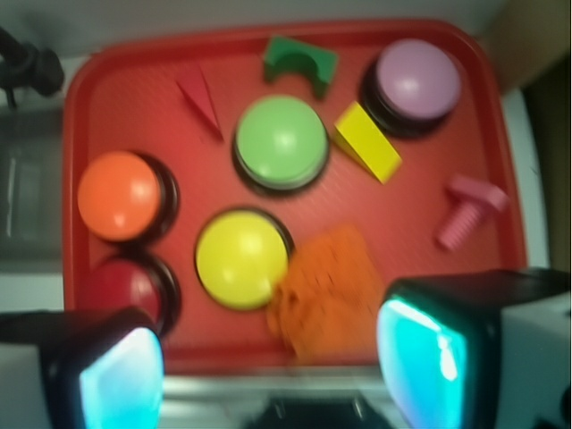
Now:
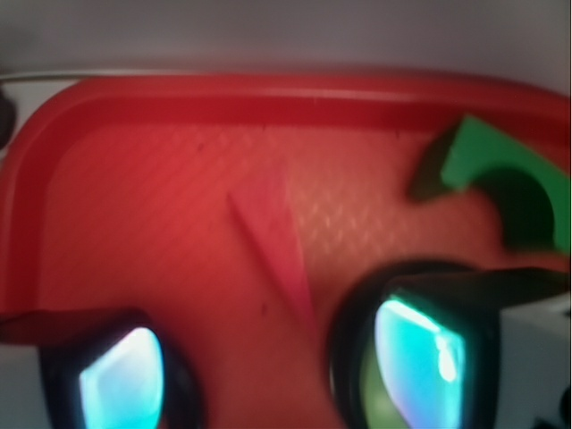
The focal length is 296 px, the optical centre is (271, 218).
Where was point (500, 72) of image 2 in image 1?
[312, 14]
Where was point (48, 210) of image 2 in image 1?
[97, 114]
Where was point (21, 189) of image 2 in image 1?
[82, 103]
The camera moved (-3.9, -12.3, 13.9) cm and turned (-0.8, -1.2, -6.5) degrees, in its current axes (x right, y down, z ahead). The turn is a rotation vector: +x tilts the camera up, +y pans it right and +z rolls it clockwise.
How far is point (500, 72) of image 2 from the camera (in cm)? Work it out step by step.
Same point in image 1: (312, 14)
Lens distortion: too large to triangulate
Depth by eye ≈ 12.3 cm
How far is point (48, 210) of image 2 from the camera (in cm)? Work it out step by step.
Same point in image 1: (97, 114)
Lens distortion: too large to triangulate
Depth by eye ≈ 14.6 cm
